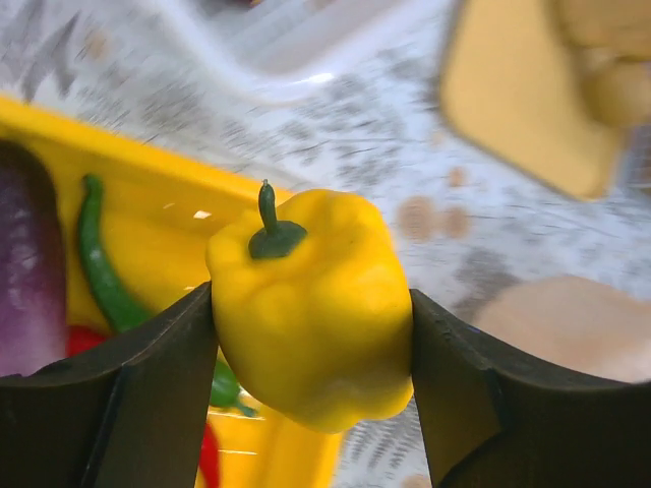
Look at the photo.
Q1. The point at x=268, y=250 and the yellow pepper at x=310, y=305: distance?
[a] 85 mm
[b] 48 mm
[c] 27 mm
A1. c

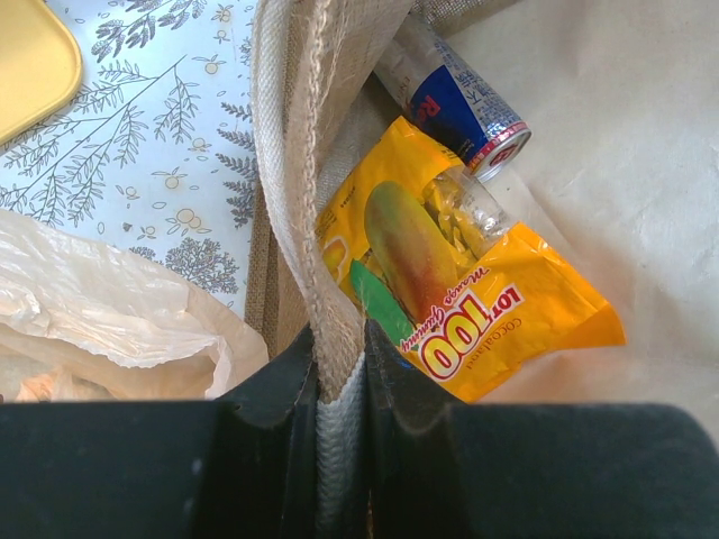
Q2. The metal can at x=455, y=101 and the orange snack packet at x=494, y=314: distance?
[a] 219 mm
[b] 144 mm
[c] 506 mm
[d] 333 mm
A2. b

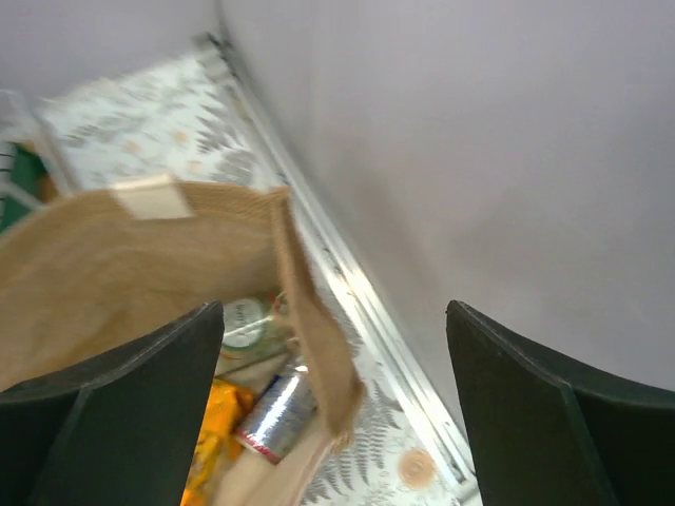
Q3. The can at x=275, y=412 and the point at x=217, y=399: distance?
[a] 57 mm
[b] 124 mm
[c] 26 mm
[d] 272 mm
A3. a

